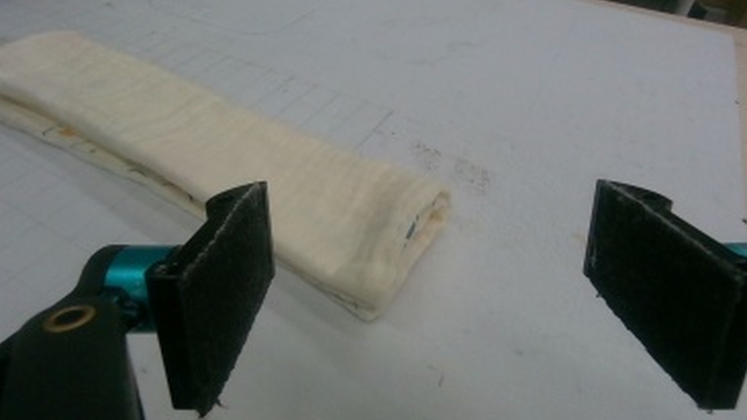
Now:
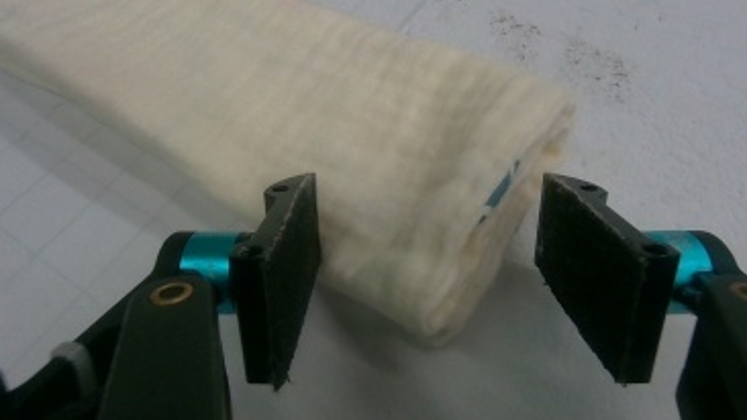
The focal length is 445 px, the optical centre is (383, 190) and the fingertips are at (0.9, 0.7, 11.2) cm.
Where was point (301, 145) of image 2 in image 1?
[297, 211]
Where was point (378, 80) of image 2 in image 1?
[343, 178]
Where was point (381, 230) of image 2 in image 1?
[345, 253]
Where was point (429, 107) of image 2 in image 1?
[370, 191]
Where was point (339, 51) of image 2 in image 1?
[321, 162]
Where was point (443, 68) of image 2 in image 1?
[380, 172]
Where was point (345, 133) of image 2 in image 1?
[323, 205]
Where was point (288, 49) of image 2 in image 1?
[291, 159]
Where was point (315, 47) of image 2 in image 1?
[307, 159]
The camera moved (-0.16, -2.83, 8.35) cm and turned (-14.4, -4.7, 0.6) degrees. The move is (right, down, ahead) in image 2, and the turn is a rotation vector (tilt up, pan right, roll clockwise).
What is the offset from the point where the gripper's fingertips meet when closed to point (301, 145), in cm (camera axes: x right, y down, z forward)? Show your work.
Same point in image 1: (297, 211)
Lens distortion: small
Corrected for the turn = (297, 211) rotated by (14.4, 4.7, -0.6) degrees = (333, 99)
Shift in y = 99 − 145 = -46 px
Pixels from centre = 99 − 190 = -91 px
Depth = (focal length × move down − pixels from centre × move ahead) ÷ shift = (445 × (-2.83) − (-91) × 8.35) ÷ (-46) = (-1259.35 − (-759.85)) ÷ (-46) = -499.5 ÷ (-46) = 10.9 cm
Right of the camera = (x − centre x) × depth ÷ focal length = (301 − 383) × 10.9 ÷ 445 = -2.0 cm
Down from the camera = (y − centre y) × depth ÷ focal length = (145 − 190) × 10.9 ÷ 445 = -1.1 cm
Offset = (right, down, depth) − fingertips = (-2.0, -1.1, 10.9) − (0.9, 0.7, 11.2) = (-2.9, -1.8, -0.3) cm
Between the fingers? maybe
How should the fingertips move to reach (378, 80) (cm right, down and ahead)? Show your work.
Same point in image 1: (343, 178)
Lens distortion: small
Corrected for the turn = (343, 178) rotated by (14.4, 4.7, -0.6) degrees = (378, 63)
Shift in y = 63 − 80 = -17 px
Pixels from centre = 63 − 190 = -127 px
Depth = (focal length × move down − pixels from centre × move ahead) ÷ shift = (445 × (-2.83) − (-127) × 8.35) ÷ (-17) = (-1259.35 − (-1060.45)) ÷ (-17) = -198.9 ÷ (-17) = 11.7 cm
Right of the camera = (x − centre x) × depth ÷ focal length = (378 − 383) × 11.7 ÷ 445 = -0.1 cm
Down from the camera = (y − centre y) × depth ÷ focal length = (80 − 190) × 11.7 ÷ 445 = -2.9 cm
Offset = (right, down, depth) − fingertips = (-0.1, -2.9, 11.7) − (0.9, 0.7, 11.2) = (-1.0, -3.6, 0.5) cm
Between the fingers? no
